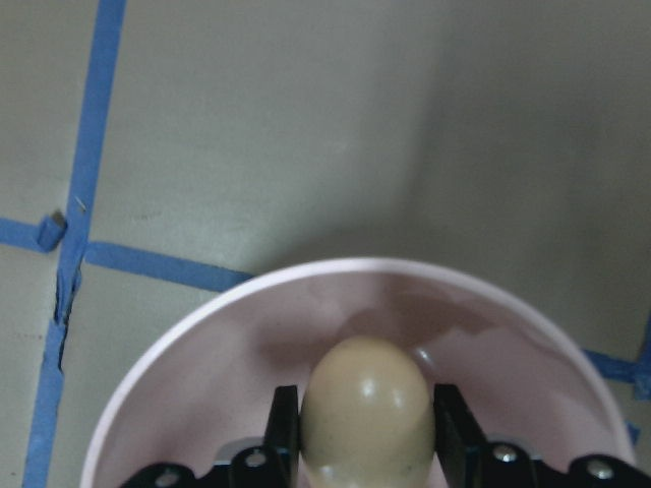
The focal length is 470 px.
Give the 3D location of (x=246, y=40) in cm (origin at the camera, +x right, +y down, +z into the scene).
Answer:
(-3.8, -9.3, 21.4)

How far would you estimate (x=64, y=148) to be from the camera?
21.9 cm

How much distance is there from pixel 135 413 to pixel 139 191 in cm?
9.9

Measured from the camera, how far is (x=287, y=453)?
0.120 meters

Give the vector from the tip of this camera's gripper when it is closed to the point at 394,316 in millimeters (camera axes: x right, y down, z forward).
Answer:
(15, -27, 39)

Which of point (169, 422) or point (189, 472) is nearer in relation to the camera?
point (189, 472)

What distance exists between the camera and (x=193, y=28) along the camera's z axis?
214mm

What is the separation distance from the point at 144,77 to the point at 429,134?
0.134 m

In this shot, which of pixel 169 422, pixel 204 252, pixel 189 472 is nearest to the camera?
pixel 189 472

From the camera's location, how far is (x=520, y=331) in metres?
0.191

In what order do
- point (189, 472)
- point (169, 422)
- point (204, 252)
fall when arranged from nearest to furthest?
1. point (189, 472)
2. point (169, 422)
3. point (204, 252)

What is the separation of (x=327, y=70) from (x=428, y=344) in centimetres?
13.1

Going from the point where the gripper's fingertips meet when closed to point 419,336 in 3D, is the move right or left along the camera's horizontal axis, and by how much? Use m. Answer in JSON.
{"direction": "right", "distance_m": 0.027}

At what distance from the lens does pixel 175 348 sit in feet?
0.615

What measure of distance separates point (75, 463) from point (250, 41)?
223 mm

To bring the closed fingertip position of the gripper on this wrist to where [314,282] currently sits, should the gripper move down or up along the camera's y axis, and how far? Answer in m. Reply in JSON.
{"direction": "up", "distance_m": 0.043}

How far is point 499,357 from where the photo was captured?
0.195 meters

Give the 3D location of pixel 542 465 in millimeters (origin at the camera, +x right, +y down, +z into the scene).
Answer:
(52, 54, 114)

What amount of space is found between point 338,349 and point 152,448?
10.4cm

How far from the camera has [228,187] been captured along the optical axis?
0.221 metres

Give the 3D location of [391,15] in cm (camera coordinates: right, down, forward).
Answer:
(2.8, -10.3, 21.2)

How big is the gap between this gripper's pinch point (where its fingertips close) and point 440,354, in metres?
0.059

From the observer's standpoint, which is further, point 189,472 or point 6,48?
point 6,48

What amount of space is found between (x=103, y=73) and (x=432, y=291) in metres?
0.177

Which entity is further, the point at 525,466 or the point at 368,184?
the point at 368,184

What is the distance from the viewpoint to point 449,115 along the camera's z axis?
215 millimetres

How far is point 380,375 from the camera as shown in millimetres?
146
